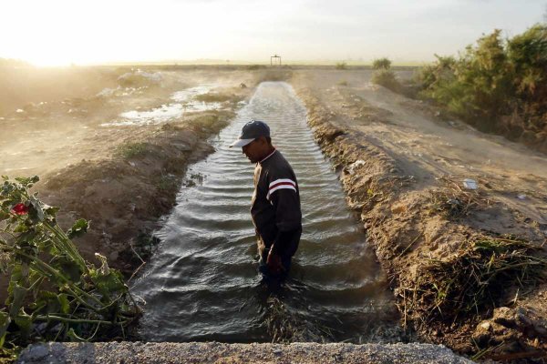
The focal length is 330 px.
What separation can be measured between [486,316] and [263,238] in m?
2.50

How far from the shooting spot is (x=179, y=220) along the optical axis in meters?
6.12

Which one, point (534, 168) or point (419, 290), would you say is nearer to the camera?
point (419, 290)

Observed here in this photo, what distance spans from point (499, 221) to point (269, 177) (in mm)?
3478

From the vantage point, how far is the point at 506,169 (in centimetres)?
773

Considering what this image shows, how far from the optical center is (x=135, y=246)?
5.13m

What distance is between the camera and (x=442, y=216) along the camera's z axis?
488 cm

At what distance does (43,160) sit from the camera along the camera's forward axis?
7961mm

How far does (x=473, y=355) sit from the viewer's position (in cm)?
312

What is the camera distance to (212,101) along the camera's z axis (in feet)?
67.5

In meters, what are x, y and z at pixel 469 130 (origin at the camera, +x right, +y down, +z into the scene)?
(7.53, -1.98, 12.63)

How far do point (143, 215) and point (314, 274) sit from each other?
326 cm

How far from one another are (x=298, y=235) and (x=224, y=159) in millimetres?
6229

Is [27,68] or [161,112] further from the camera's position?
[27,68]

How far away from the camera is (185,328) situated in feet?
12.2

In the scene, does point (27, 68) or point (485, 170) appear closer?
point (485, 170)

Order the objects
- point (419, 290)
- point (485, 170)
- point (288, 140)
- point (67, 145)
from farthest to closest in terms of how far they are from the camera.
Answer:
point (288, 140)
point (67, 145)
point (485, 170)
point (419, 290)

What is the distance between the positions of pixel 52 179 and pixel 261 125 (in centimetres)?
460

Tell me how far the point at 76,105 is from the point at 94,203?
12824 millimetres

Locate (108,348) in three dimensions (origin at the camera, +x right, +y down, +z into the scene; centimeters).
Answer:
(-140, 141, 277)

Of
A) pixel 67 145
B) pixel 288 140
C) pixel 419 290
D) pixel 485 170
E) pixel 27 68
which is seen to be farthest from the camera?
pixel 27 68

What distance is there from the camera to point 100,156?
7.49 meters

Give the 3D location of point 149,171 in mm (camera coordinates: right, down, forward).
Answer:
(-2740, -233, 7277)
